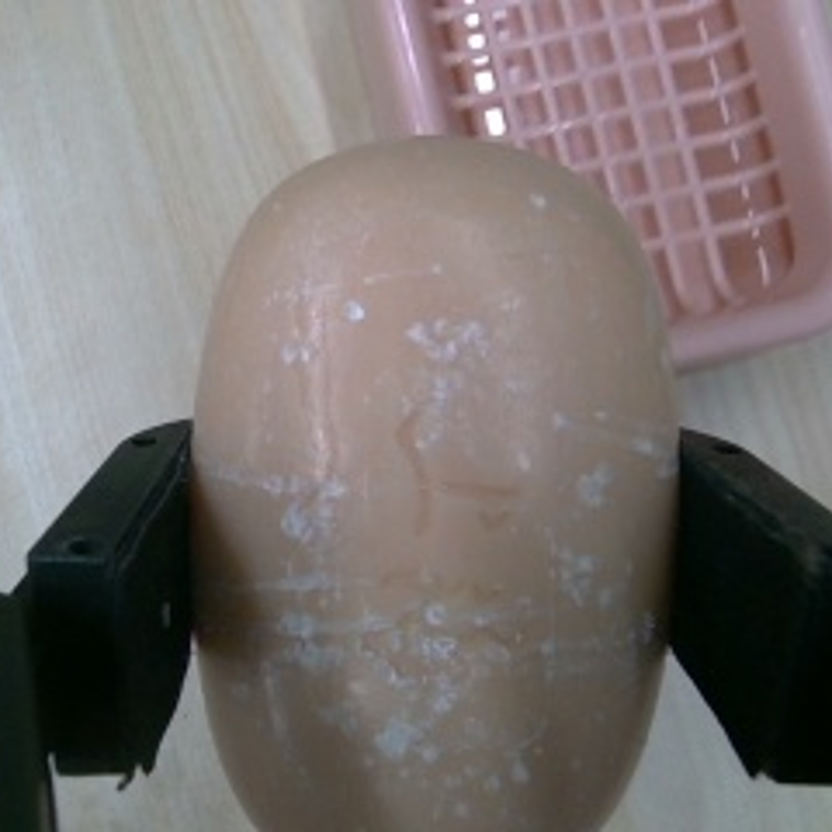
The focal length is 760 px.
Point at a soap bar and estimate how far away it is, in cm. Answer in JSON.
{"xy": [435, 435], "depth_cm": 7.1}
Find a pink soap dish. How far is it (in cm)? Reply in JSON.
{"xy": [674, 95], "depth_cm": 15.9}
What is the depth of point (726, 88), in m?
0.16
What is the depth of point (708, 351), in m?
0.14
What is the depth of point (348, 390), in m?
0.07
